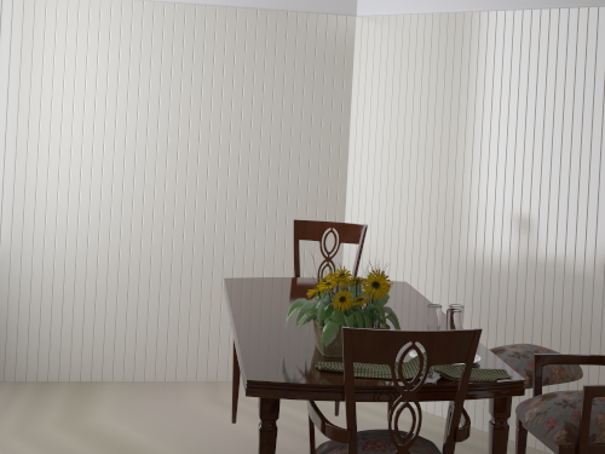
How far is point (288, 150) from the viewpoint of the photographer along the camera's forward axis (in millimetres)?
5665

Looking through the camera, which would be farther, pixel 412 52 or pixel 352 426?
pixel 412 52

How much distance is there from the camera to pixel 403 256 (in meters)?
5.39

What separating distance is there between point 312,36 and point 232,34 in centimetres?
42

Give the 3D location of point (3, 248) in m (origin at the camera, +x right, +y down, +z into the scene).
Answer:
(-1.48, 0.10, 5.57)

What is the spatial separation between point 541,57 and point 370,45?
1.15 meters

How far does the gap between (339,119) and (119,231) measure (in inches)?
49.9

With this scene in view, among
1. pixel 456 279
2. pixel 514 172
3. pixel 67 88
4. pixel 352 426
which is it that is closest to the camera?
pixel 352 426

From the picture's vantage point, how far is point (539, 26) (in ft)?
15.3

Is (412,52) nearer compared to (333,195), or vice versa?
(412,52)

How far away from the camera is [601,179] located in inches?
174

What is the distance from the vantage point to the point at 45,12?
545cm

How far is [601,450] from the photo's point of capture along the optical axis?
3.15 metres

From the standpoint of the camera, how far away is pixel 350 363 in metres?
2.56

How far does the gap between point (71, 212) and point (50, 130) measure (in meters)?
0.43

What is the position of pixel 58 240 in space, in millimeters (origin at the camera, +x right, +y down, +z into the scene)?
(-1220, 57, 5595)

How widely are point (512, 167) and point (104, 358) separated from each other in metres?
2.33

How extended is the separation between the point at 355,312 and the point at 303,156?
8.90 ft

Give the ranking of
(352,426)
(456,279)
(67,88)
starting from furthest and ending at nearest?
(67,88), (456,279), (352,426)

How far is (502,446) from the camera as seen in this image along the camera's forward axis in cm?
290

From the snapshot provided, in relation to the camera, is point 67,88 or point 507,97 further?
point 67,88

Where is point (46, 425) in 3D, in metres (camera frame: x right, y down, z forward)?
(-1.11, 0.86, 4.94)

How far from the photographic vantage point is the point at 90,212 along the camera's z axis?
5.59 meters
